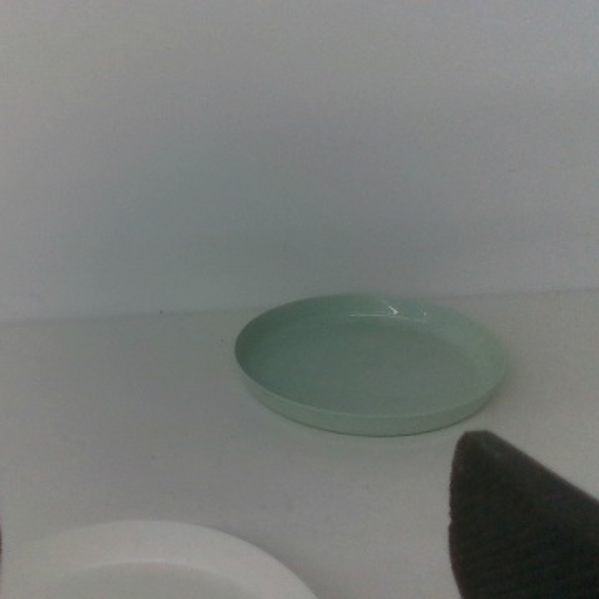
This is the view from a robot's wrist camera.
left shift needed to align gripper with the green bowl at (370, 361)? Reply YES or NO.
NO
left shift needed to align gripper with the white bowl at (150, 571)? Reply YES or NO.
YES
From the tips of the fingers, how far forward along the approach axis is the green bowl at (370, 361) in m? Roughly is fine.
0.39
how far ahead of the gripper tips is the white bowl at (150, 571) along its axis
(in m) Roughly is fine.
0.19
